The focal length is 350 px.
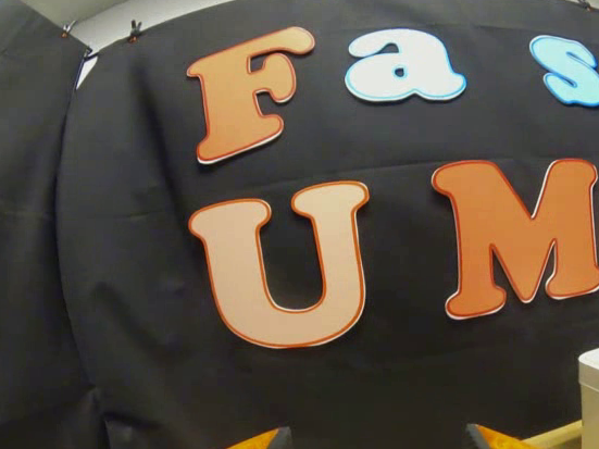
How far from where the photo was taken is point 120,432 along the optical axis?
1.580 ft

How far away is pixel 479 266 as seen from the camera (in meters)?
0.528

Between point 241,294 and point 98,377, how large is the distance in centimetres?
34.2

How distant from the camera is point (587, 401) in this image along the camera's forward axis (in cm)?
33.0

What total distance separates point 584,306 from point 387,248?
16.09 inches

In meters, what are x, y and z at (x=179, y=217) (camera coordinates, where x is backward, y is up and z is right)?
(-0.615, 0.020, -0.220)

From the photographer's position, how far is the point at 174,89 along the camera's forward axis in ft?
2.083

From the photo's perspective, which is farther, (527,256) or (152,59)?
(152,59)

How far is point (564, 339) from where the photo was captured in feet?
1.545

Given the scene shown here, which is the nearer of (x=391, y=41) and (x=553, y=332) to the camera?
(x=553, y=332)

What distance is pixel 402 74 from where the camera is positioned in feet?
1.940

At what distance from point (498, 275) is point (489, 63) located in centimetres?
49.7

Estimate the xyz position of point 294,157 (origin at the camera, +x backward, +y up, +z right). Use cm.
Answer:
(-59.2, 13.2, -1.3)

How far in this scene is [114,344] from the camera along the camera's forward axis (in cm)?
54.6

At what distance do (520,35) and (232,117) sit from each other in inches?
26.31

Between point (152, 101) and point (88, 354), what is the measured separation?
22.07 inches

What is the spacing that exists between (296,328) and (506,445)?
0.494 metres

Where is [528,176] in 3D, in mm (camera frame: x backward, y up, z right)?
(-529, 117, 405)

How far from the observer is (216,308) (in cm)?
58.4

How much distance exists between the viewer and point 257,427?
1.816 ft
